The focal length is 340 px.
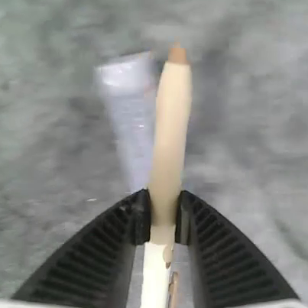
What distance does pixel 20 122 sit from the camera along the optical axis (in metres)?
0.153

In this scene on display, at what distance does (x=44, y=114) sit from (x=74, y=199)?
0.141 feet

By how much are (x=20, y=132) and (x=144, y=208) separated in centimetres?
7.0

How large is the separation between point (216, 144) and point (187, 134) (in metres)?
0.014

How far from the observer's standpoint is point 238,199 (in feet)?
0.531

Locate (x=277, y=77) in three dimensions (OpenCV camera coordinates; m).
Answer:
(0.050, -0.031, 0.135)

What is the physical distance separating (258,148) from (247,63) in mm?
39

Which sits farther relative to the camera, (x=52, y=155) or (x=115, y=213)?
(x=52, y=155)

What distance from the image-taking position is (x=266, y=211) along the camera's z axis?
0.534 ft

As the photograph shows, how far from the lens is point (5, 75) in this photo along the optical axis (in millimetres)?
145

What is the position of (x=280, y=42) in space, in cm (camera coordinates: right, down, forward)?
(4.9, -4.3, 12.9)

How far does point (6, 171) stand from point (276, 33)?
130mm

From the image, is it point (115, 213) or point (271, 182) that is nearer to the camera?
point (115, 213)

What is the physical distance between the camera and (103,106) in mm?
147

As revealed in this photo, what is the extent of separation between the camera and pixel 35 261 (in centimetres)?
18.6

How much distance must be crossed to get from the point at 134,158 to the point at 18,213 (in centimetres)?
6.4

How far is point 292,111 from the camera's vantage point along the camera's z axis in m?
0.139

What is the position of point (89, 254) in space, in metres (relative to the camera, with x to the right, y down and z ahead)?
(-0.017, 0.028, 0.098)

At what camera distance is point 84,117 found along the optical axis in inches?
5.91

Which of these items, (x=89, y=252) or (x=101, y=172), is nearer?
(x=89, y=252)

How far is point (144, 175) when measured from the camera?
15.6 centimetres
